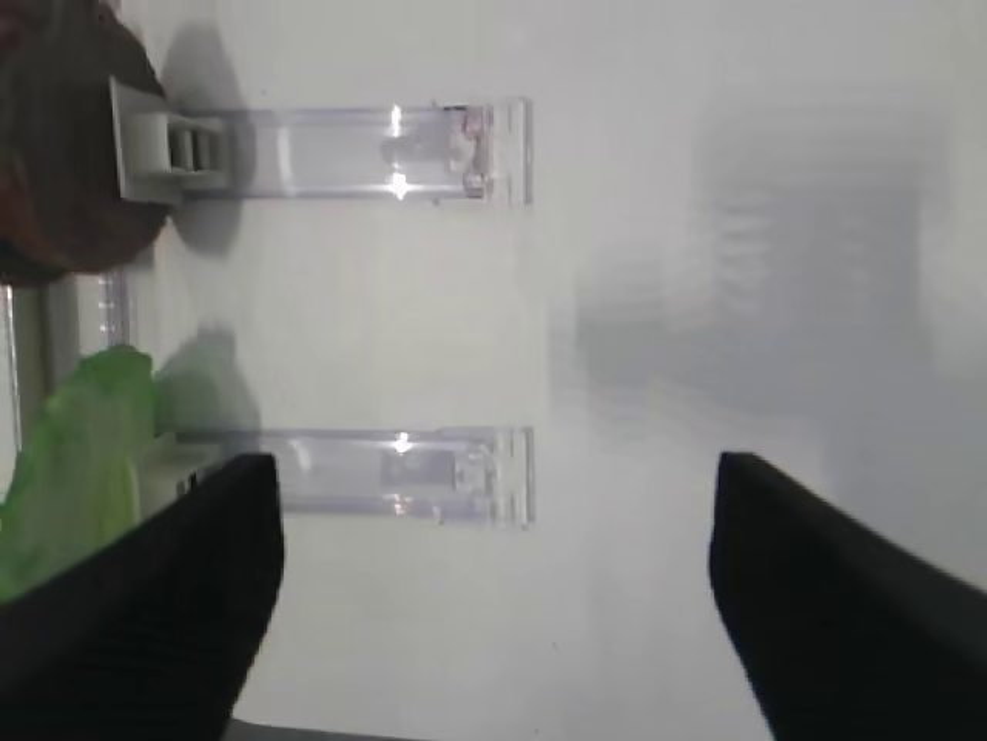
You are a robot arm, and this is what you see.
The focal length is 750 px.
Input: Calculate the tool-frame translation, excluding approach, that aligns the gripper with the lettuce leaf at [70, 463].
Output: Left by 13.5 centimetres, then down by 5.5 centimetres.
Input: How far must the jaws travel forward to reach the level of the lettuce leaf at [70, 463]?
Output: About 10.7 centimetres.
